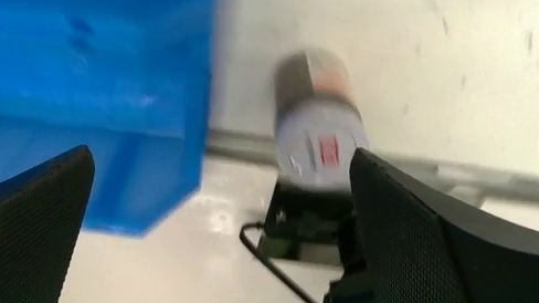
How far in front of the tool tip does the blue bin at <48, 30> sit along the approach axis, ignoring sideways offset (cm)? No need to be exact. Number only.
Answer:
10
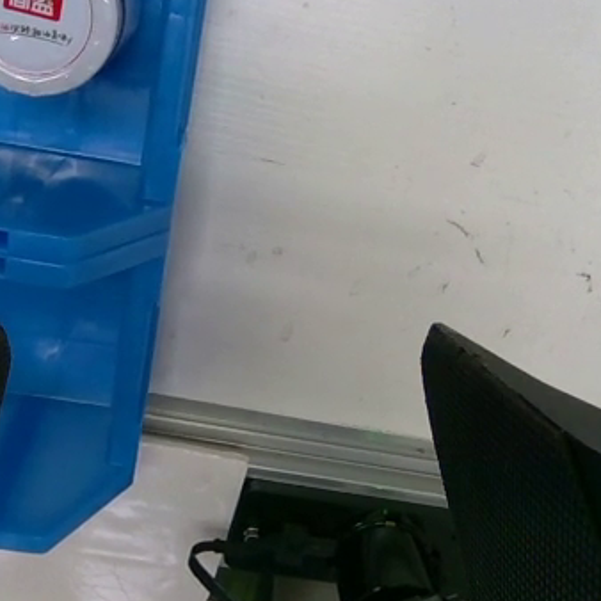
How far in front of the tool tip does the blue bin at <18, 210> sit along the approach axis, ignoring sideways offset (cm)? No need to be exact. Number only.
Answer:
12
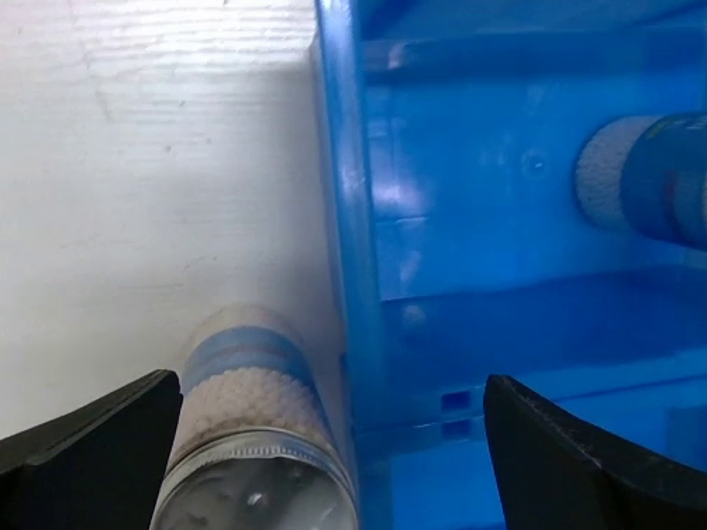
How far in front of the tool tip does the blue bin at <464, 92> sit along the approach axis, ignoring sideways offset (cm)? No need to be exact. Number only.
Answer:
18
